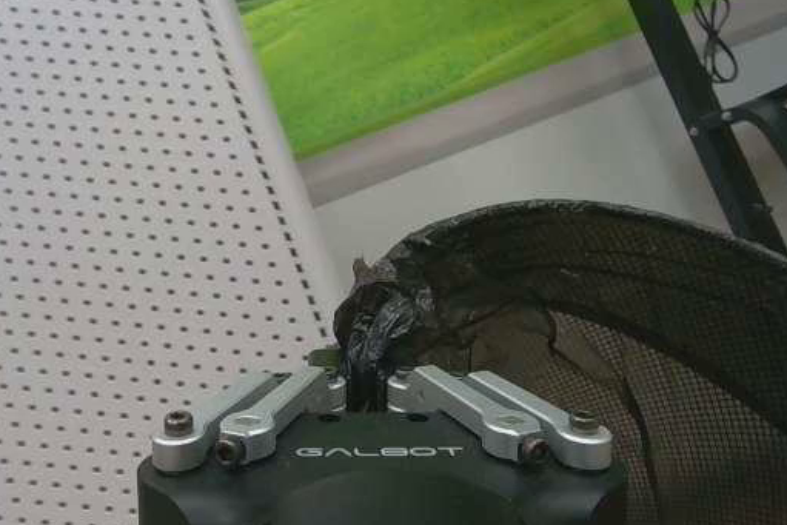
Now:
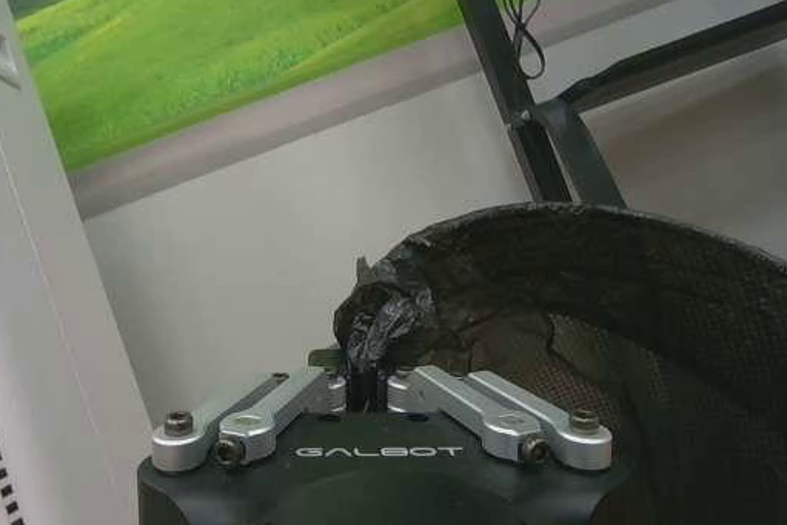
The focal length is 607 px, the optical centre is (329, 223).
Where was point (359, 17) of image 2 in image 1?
[521, 32]
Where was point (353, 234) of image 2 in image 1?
hidden
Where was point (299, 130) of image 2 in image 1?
[468, 140]
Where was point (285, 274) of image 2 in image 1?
hidden
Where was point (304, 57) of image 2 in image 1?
[470, 71]
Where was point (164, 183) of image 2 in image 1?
[336, 193]
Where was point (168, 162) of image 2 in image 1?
[340, 172]
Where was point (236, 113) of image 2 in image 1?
[405, 124]
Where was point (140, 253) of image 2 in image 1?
hidden
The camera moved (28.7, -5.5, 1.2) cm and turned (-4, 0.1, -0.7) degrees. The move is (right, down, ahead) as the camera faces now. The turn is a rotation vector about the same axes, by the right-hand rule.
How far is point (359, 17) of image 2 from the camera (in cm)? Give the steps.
Match in image 1: (521, 32)
Lens distortion: small
With the camera's turn undone = (521, 32) rotated by (4, -0.1, 0.7) degrees = (527, -13)
Parallax in x = 527 - 359 = 168 px
Pixels from centre = 527 - 329 = 198 px
Depth = (focal length * move right - pixels from centre * move ahead) / parallax = (607 * 28.7 - 198 * 1.2) / 168 = (17420.9 - 237.6) / 168 = 17183.3 / 168 = 102.3 cm
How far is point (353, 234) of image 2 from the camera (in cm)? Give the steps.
Match in image 1: hidden, so can't triangulate
Estimated depth: about 100.4 cm
